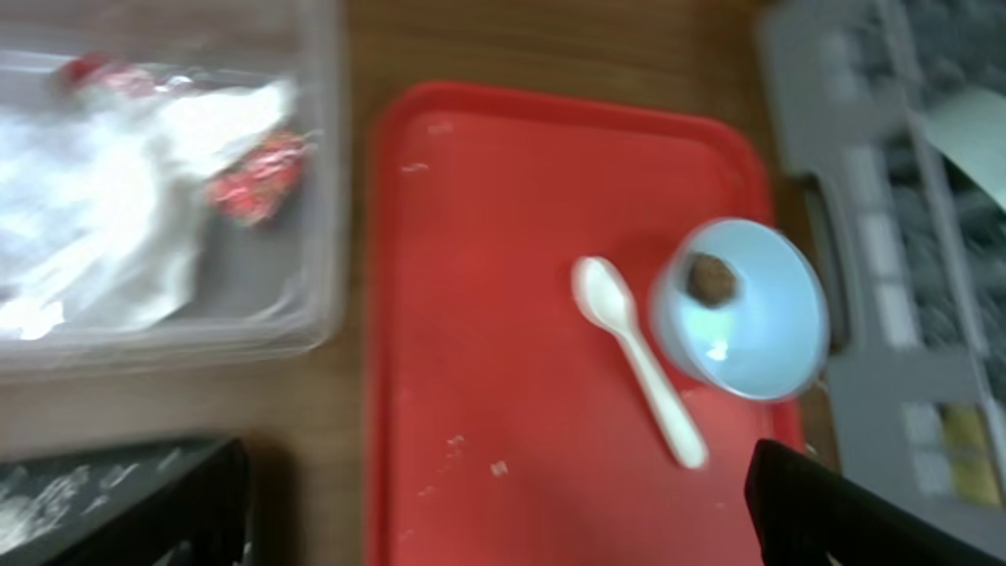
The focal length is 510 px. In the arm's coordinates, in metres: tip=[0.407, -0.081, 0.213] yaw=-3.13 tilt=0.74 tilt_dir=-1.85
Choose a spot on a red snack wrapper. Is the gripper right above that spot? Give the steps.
Red snack wrapper: pixel (249, 191)
Going straight down, the gripper lands at: (404, 428)
Offset right in the picture ~ -0.096 m
Offset up in the picture ~ 0.131 m
Picture right, in the arm's axes = (cos(yaw), sin(yaw)) = (cos(-3.13), sin(-3.13)) = (-1.000, -0.012)
Picture up, in the arm's axes = (-sin(yaw), cos(yaw)) = (0.012, -1.000)
Move = offset right * picture right + offset up * picture up = -0.096 * (-1.000, -0.012) + 0.131 * (0.012, -1.000) = (0.098, -0.130) m
New position = tip + move = (0.407, -0.081) + (0.098, -0.130) = (0.505, -0.211) m
Length of the move = sqrt(0.098**2 + (-0.130)**2) = 0.163 m
Lined up (within 0.02 m)? 0.163 >= 0.02, so no
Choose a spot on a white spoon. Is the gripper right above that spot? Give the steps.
White spoon: pixel (602, 293)
Going straight down, the gripper lands at: (404, 428)
Offset right in the picture ~ 0.127 m
Offset up in the picture ~ 0.089 m
Picture right, in the arm's axes = (cos(yaw), sin(yaw)) = (cos(-3.13), sin(-3.13)) = (-1.000, -0.012)
Picture up, in the arm's axes = (-sin(yaw), cos(yaw)) = (0.012, -1.000)
Move = offset right * picture right + offset up * picture up = 0.127 * (-1.000, -0.012) + 0.089 * (0.012, -1.000) = (-0.126, -0.091) m
New position = tip + move = (0.407, -0.081) + (-0.126, -0.091) = (0.281, -0.172) m
Length of the move = sqrt((-0.126)**2 + (-0.091)**2) = 0.155 m
Lined up (within 0.02 m)? 0.155 >= 0.02, so no
